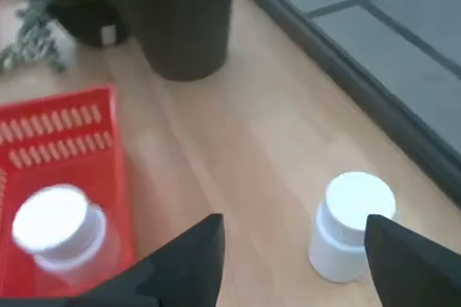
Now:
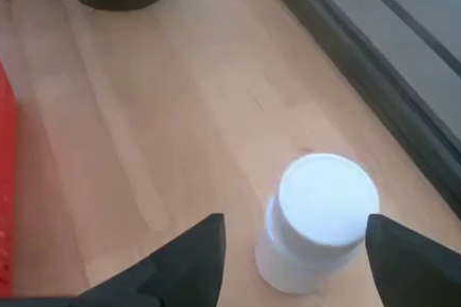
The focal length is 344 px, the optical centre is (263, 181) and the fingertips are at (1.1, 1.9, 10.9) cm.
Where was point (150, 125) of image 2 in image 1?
[220, 162]
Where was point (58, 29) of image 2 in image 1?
[147, 98]
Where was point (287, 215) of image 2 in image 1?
[334, 214]
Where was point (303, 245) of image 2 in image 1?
[347, 235]
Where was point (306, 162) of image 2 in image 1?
[343, 179]
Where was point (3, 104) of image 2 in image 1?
[121, 153]
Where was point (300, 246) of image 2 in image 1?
[344, 238]
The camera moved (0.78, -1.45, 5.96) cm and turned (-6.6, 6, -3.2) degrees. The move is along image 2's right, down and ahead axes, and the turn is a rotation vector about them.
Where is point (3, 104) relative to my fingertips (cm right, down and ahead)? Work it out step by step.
In image 1: (121, 153)
Lens distortion: small
Corrected for the turn = (121, 153) rotated by (6.6, -6, 3.2) degrees = (77, 100)
Shift in x = 77 - 3 = 74 px
Pixels from centre = 77 - 263 = -186 px
Depth = (focal length · move right - pixels from centre · move ahead) / shift = (344 · 0.78 - (-186) · 5.96) / 74 = (268.32 - (-1108.56)) / 74 = 1376.88 / 74 = 18.6 cm
Right of the camera = (x - centre x) · depth / focal length = (3 - 263) · 18.6 / 344 = -14.1 cm
Down from the camera = (y - centre y) · depth / focal length = (104 - 181) · 18.6 / 344 = -4.2 cm
Offset = (right, down, depth) - fingertips = (-14.1, -4.2, 18.6) - (1.1, 1.9, 10.9) = (-15.2, -6.1, 7.7) cm
Between the fingers? no
